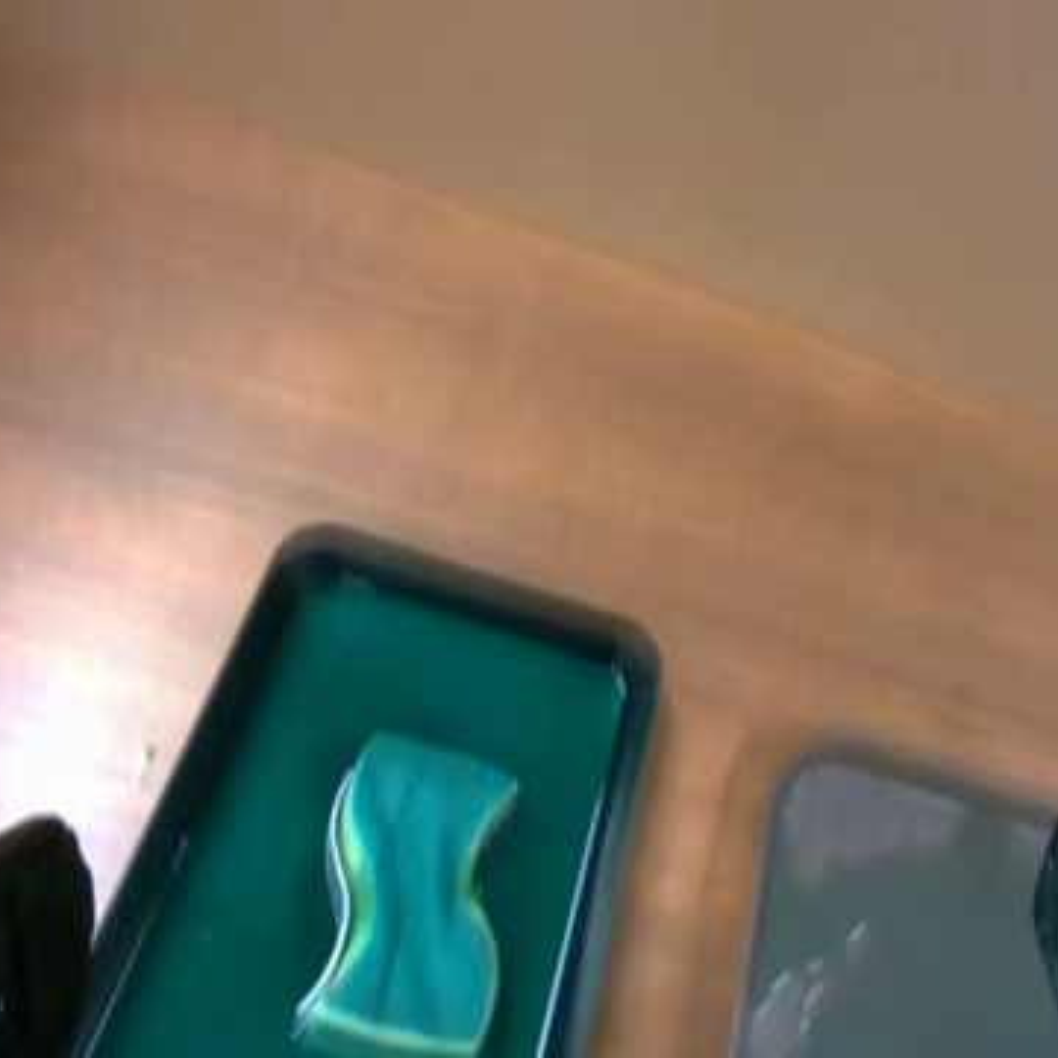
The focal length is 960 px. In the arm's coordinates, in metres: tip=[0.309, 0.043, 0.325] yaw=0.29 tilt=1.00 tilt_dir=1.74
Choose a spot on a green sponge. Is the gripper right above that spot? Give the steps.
Green sponge: pixel (404, 994)
Going straight down, the gripper lands at: (403, 1027)
Offset right in the image ≈ -0.001 m
Offset up in the image ≈ 0.011 m
Image right, in the arm's axes = (cos(yaw), sin(yaw)) = (cos(0.29), sin(0.29)) = (0.958, 0.286)
Image up, in the arm's axes = (-sin(yaw), cos(yaw)) = (-0.286, 0.958)
Move = offset right · image right + offset up · image up = -0.001 · (0.958, 0.286) + 0.011 · (-0.286, 0.958) = (-0.004, 0.010) m
Target = tip + move = (0.309, 0.043) + (-0.004, 0.010) = (0.305, 0.053) m
Distance to move = √((-0.004)² + 0.010²) = 0.011 m
Lined up (within 0.02 m)? 0.011 < 0.02, so yes
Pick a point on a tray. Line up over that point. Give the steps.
Tray: pixel (398, 645)
Going straight down, the gripper lands at: (403, 1027)
Offset right in the image ≈ -0.017 m
Offset up in the image ≈ 0.165 m
Image right, in the arm's axes = (cos(yaw), sin(yaw)) = (cos(0.29), sin(0.29)) = (0.958, 0.286)
Image up, in the arm's axes = (-sin(yaw), cos(yaw)) = (-0.286, 0.958)
Move = offset right · image right + offset up · image up = -0.017 · (0.958, 0.286) + 0.165 · (-0.286, 0.958) = (-0.063, 0.153) m
Target = tip + move = (0.309, 0.043) + (-0.063, 0.153) = (0.246, 0.196) m
Distance to move = √((-0.063)² + 0.153²) = 0.165 m
Lined up to begin with (within 0.02 m)? 0.165 ≥ 0.02, so no
